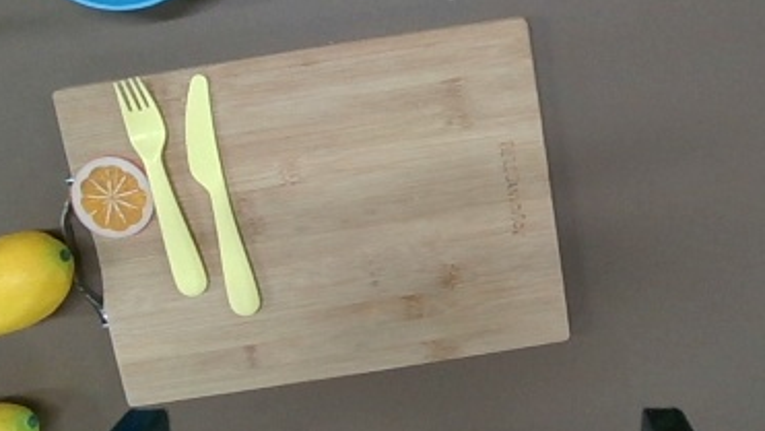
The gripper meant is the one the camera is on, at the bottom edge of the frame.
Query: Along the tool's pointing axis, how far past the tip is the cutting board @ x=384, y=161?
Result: approximately 39.6 centimetres
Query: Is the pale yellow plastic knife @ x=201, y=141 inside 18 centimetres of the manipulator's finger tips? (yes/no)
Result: no
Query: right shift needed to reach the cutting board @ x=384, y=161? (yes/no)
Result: no
